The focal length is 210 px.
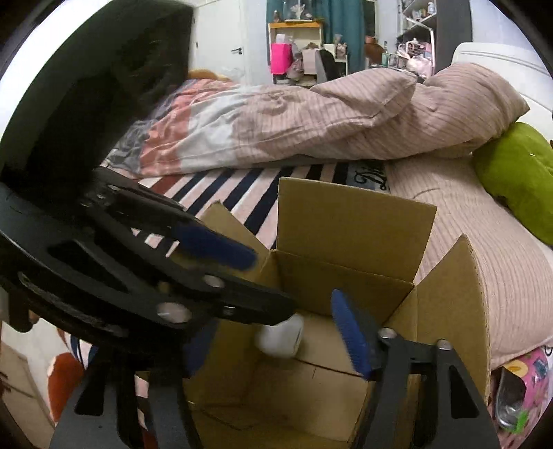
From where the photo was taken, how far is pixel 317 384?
18.7 cm

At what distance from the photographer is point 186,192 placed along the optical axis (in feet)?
1.50

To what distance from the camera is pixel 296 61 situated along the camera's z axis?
1793mm

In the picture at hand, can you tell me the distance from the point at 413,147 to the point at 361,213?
334 mm

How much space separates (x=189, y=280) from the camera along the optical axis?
0.06 metres

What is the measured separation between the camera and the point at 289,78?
199.1 cm

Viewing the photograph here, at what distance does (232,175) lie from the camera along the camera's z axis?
19.41 inches

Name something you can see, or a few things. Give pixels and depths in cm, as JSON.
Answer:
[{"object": "box", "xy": [353, 221], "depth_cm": 15.7}, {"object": "pink quilt", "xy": [311, 114], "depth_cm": 38.1}]

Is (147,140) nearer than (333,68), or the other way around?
(147,140)

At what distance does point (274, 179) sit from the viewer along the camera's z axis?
0.47m

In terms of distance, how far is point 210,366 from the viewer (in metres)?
0.12

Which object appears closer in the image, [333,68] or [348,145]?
[348,145]

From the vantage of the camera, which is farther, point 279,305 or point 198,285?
point 279,305

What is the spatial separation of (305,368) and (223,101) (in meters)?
0.61

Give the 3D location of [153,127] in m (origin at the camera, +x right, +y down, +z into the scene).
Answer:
(-0.355, -0.315, 0.491)

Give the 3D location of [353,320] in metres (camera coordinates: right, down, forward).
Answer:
(0.034, 0.037, 0.082)

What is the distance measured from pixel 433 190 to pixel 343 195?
0.29 metres

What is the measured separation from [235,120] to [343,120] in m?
0.25
